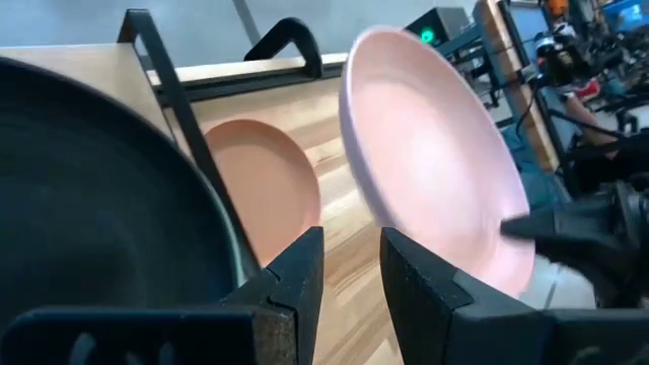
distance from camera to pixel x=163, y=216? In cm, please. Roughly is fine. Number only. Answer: 17
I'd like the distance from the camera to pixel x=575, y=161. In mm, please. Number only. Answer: 1463
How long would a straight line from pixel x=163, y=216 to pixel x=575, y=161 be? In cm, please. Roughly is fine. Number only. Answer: 177
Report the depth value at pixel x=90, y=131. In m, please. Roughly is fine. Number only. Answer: 0.15
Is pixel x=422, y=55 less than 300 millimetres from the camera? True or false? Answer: True.
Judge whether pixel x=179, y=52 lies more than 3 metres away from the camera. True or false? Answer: False.
